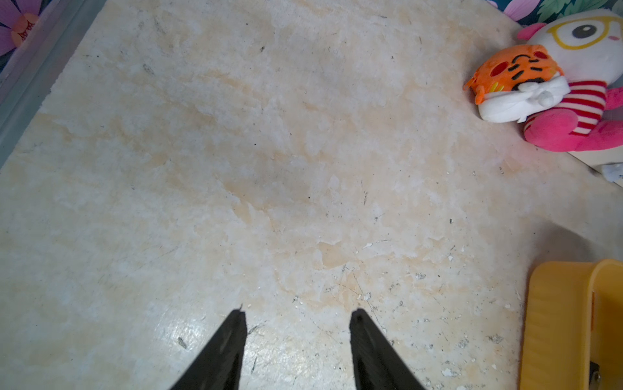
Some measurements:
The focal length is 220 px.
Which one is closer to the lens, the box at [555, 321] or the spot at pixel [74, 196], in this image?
spot at pixel [74, 196]
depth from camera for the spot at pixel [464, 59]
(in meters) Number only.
0.339
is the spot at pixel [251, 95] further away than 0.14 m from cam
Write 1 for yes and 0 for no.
1
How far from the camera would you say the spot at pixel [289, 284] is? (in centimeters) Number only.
23.8
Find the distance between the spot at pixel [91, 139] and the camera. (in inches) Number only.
8.4
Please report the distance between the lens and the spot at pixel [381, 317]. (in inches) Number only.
10.1
